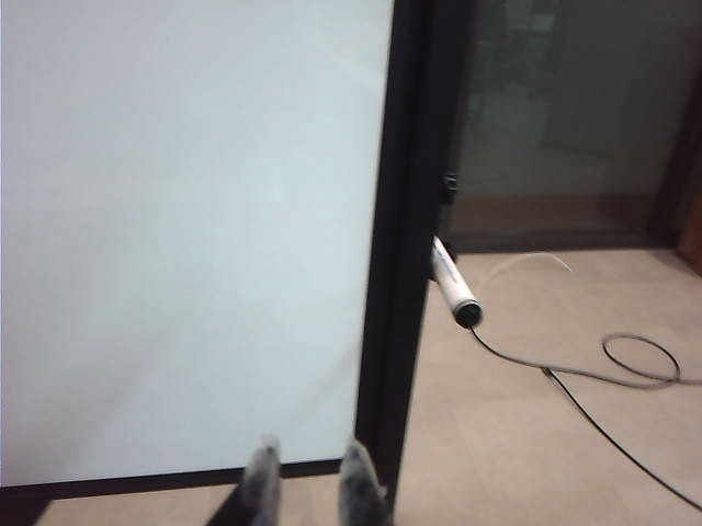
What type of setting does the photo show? An indoor space with a beige floor
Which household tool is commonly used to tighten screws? A screwdriver
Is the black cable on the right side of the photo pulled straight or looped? The cable is partly looped, with a loose coil on the right.
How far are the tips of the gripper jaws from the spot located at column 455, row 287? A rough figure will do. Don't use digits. one hundred ninety-seven millimetres
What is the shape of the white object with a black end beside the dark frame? Cylindrical, like a tube
